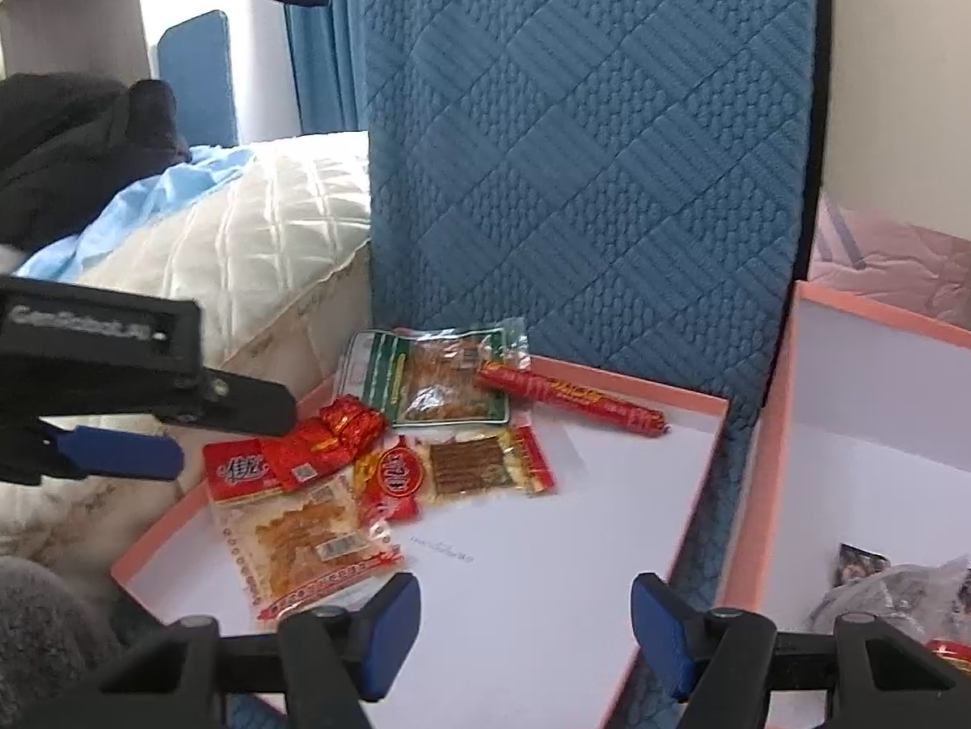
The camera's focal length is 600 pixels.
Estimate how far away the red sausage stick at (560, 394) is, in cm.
44.1
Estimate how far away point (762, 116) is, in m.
0.315
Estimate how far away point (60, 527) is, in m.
0.276
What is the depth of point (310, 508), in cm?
38.0
